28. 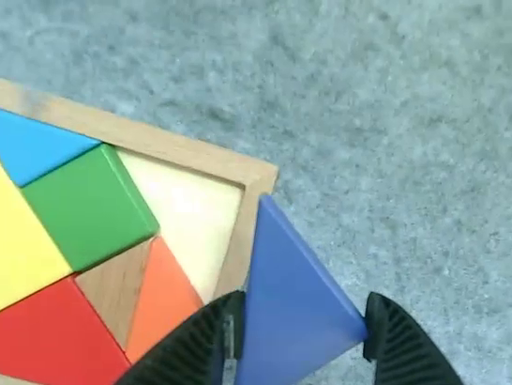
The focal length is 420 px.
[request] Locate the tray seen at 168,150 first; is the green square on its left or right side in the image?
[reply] left
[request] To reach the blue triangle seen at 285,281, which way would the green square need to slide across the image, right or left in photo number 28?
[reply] right
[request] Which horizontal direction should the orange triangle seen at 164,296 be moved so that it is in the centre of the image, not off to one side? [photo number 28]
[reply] right
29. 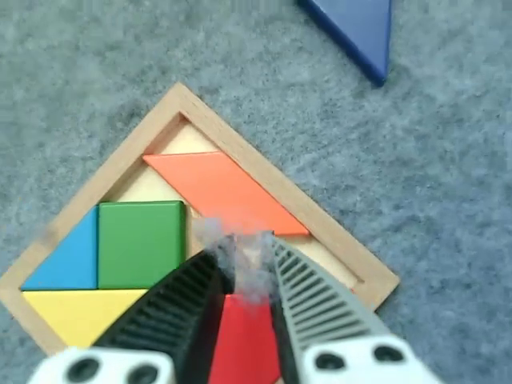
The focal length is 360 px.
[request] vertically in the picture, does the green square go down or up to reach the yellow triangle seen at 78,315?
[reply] down
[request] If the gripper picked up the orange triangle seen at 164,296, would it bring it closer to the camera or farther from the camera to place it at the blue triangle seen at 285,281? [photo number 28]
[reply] closer
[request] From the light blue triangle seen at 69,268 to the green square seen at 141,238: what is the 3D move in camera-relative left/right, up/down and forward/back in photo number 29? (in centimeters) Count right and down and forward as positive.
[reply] (3.0, -1.3, -0.2)
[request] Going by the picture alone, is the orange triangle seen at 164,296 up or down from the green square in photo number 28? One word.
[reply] down
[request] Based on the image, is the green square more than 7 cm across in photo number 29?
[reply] nope
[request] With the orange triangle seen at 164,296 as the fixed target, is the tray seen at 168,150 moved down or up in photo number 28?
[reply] down
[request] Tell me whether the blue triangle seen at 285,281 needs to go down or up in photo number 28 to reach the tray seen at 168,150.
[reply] up
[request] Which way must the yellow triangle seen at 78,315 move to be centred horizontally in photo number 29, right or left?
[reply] right
